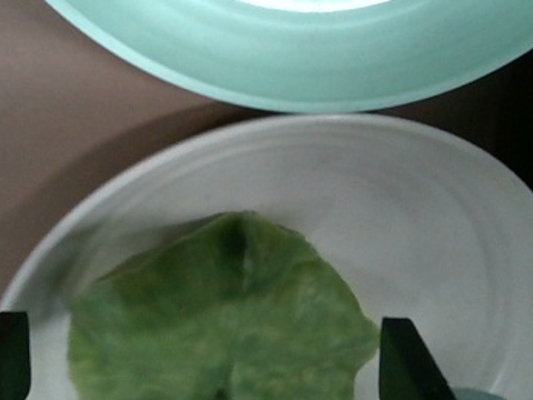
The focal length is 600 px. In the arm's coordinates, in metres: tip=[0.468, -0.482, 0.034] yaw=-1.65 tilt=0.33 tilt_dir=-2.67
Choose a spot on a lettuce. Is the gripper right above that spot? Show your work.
Lettuce: pixel (223, 346)
Going straight down, the gripper lands at: (194, 285)
Offset right in the picture ≈ 0.008 m
Offset up in the picture ≈ -0.025 m
Picture right, in the arm's axes = (cos(yaw), sin(yaw)) = (cos(-1.65), sin(-1.65)) = (-0.079, -0.997)
Picture up, in the arm's axes = (-sin(yaw), cos(yaw)) = (0.997, -0.079)
Move = offset right · picture right + offset up · picture up = 0.008 · (-0.079, -0.997) + (-0.025) · (0.997, -0.079) = (-0.026, -0.006) m
Goal = tip + move = (0.468, -0.482) + (-0.026, -0.006) = (0.442, -0.488) m
Distance to move = √((-0.026)² + (-0.006)²) = 0.027 m
Lined up (within 0.02 m)? 0.027 ≥ 0.02, so no
